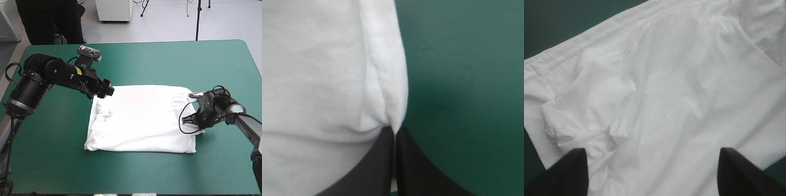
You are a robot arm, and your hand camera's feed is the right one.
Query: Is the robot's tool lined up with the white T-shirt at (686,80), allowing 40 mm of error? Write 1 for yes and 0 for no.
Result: 0
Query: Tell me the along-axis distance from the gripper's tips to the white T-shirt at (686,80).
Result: 270 mm.
